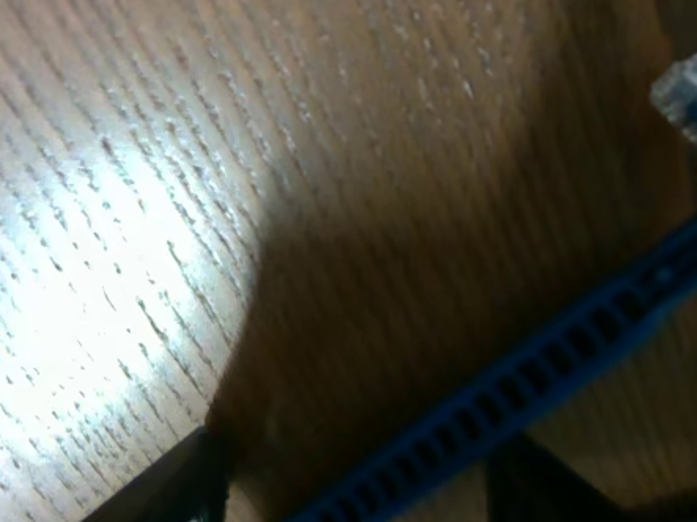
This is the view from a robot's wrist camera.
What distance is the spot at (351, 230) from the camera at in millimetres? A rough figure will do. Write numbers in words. Eighty-two millimetres.
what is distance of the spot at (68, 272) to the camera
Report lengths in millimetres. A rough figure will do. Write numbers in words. Eighty-four millimetres.
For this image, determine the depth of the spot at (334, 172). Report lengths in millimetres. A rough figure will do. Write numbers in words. Seventy-nine millimetres.
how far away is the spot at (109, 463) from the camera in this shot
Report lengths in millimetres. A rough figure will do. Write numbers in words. Ninety-five millimetres.
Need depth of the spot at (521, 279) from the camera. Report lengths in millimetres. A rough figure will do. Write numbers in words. Eighty-four millimetres.
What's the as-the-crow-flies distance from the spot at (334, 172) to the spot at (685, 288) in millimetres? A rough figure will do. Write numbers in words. Fifty-four millimetres.
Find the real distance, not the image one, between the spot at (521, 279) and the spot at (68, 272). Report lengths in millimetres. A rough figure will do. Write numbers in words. Seventy-five millimetres.
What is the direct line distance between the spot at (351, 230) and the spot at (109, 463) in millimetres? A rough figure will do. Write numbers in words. Sixty-four millimetres.
